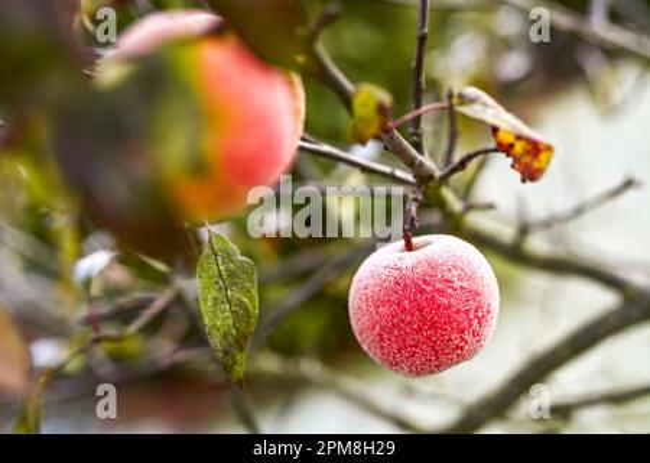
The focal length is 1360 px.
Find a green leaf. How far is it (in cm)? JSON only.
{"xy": [227, 301], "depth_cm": 60.7}
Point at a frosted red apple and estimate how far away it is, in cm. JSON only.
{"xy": [423, 304], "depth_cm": 62.0}
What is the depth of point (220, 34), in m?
0.512
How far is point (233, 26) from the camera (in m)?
0.509
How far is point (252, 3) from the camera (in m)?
0.506
